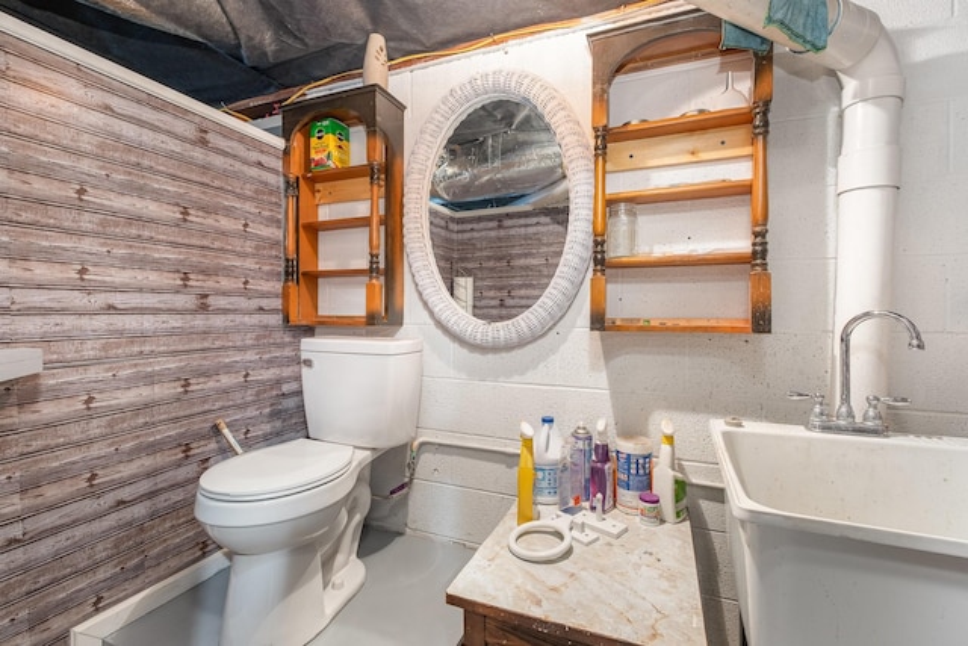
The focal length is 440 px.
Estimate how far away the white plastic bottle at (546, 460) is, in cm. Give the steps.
Edge pixels: (548, 415), (548, 505)
Real size ≈ 27.2 cm
Apparent size = 505 − 415 = 90 px
Depth = focal length × real size / apparent size = 440 × 27.2 / 90 = 133.0 cm
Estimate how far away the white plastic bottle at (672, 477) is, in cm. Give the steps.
Edge pixels: (667, 419), (669, 523)
Real size ≈ 29.6 cm
Apparent size = √((669 − 667)² + (523 − 419)²) = 104 px
Depth = focal length × real size / apparent size = 440 × 29.6 / 104 = 125.2 cm
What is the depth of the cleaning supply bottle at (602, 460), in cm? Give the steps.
Edge pixels: (603, 418), (603, 511)
Real size ≈ 27.7 cm
Apparent size = 511 − 418 = 93 px
Depth = focal length × real size / apparent size = 440 × 27.7 / 93 = 131.1 cm
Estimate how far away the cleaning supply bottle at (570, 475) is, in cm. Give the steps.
Edge pixels: (570, 439), (570, 510)
Real size ≈ 21.5 cm
Apparent size = 510 − 439 = 71 px
Depth = focal length × real size / apparent size = 440 × 21.5 / 71 = 133.2 cm
